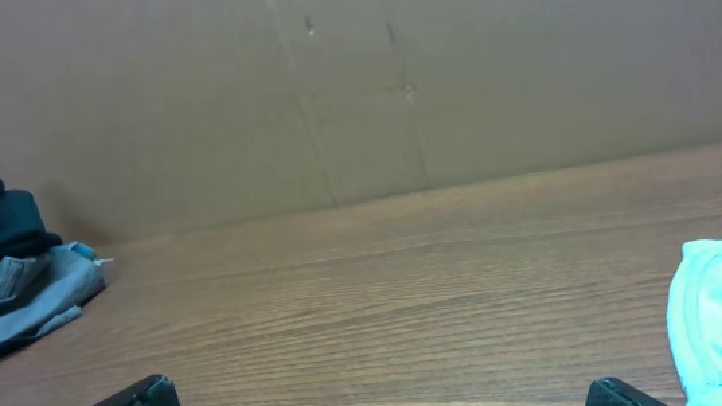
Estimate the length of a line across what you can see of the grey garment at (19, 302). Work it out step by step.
Actual size ≈ 10.3 cm
Opposite edges: (0, 262), (37, 338)
Size in the image = √((37 - 0)² + (338 - 262)²) = 85 px
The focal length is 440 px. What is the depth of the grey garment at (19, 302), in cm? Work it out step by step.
Distance from the camera = focal length · actual size / size in the image = 440 · 10.3 / 85 = 53.3 cm
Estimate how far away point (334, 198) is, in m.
0.668
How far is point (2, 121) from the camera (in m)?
0.682
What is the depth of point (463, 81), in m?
0.555
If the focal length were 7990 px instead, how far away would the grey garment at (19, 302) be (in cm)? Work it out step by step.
Distance from the camera = focal length · actual size / size in the image = 7990 · 10.3 / 85 = 968.2 cm
